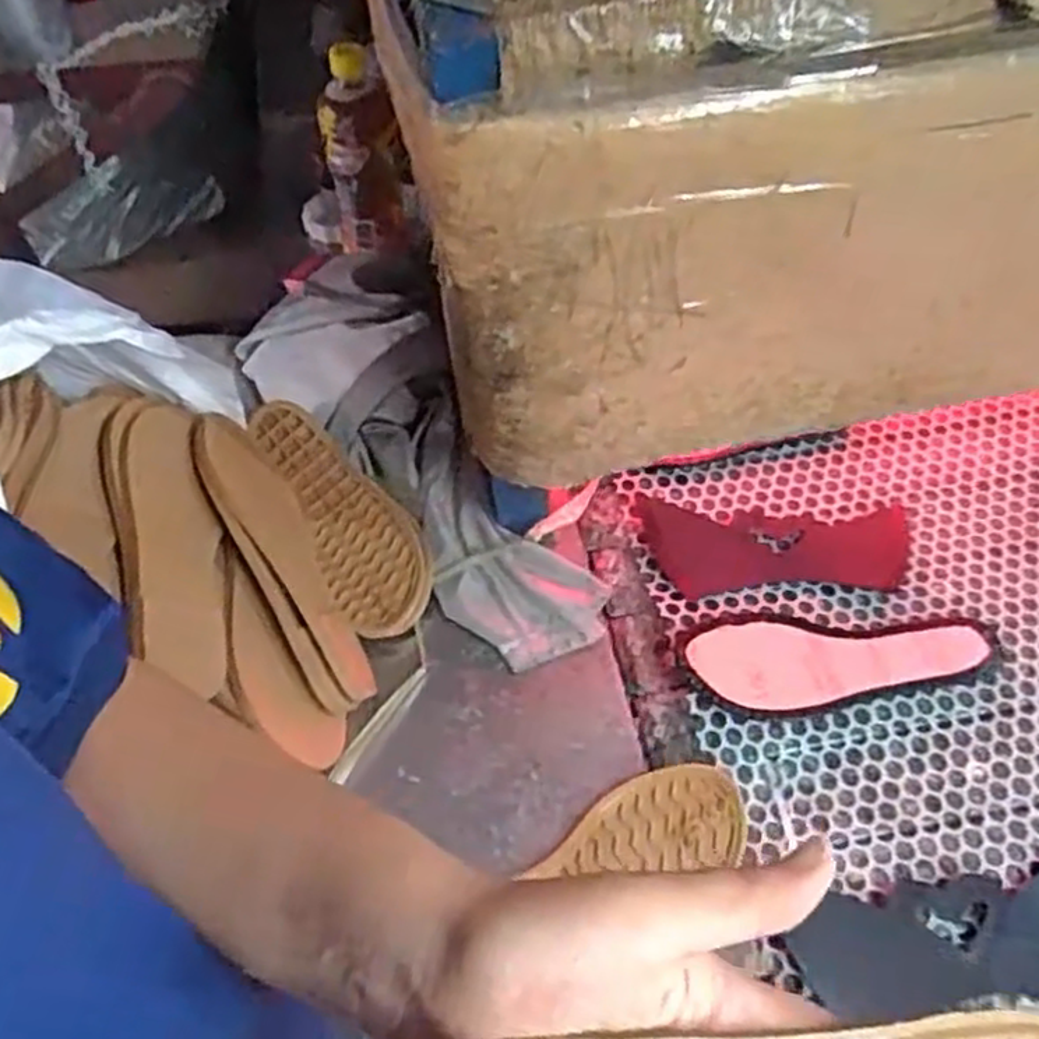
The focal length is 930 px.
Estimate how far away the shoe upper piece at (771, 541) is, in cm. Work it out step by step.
Edge pixels: (648, 548), (909, 557)
Real size ≈ 20.9 cm
Size in pixels = √((909 − 648)² + (557 − 548)²) = 261 px
Depth = focal length × real size / size in pixels = 930 × 20.9 / 261 = 74.5 cm
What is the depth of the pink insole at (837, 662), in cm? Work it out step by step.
Edge pixels: (682, 653), (993, 653)
Real size ≈ 22.3 cm
Size in pixels = 993 − 682 = 311 px
Depth = focal length × real size / size in pixels = 930 × 22.3 / 311 = 66.7 cm
